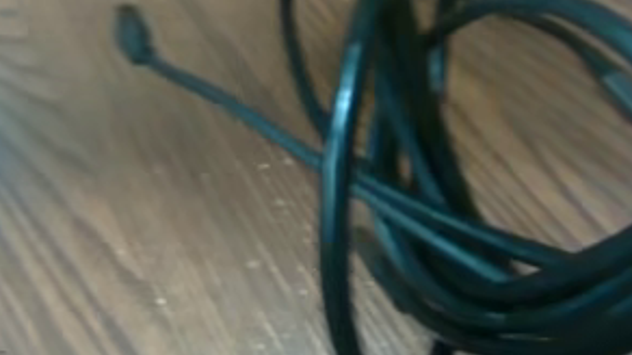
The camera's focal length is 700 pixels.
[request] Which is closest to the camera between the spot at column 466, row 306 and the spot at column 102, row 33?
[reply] spot at column 466, row 306
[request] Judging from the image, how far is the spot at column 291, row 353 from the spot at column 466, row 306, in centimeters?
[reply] 14.5
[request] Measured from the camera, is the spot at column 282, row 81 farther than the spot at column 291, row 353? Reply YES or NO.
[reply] YES
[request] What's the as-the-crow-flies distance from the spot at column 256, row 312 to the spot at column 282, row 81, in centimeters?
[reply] 11.2
